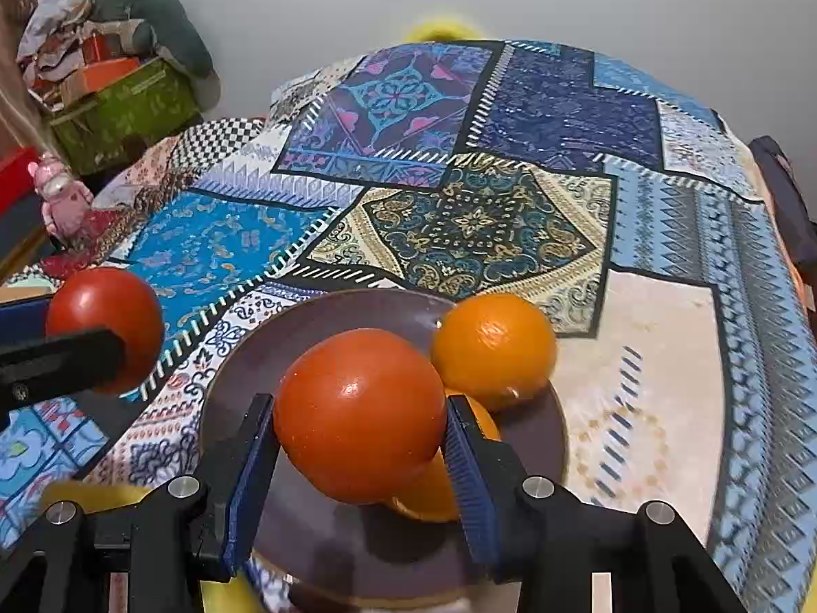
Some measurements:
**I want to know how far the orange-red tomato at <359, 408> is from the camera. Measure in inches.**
3.7 in

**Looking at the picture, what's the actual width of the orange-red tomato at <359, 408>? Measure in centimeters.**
4.2 cm

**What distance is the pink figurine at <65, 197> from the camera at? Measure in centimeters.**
77.3 cm

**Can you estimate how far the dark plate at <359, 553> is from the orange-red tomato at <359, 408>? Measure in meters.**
0.116 m

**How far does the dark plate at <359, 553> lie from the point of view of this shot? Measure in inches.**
6.6 in

